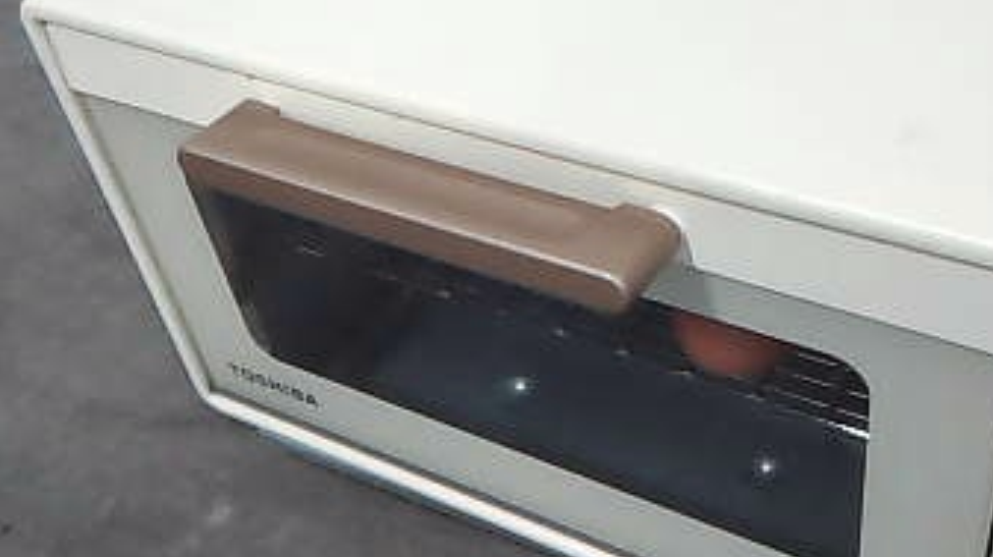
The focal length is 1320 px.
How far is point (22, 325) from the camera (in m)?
0.595
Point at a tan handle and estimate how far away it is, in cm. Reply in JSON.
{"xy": [584, 254], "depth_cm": 30.4}
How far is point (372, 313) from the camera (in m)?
0.513
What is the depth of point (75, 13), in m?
0.388
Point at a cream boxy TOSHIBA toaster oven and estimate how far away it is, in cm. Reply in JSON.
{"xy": [858, 204], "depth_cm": 28.3}
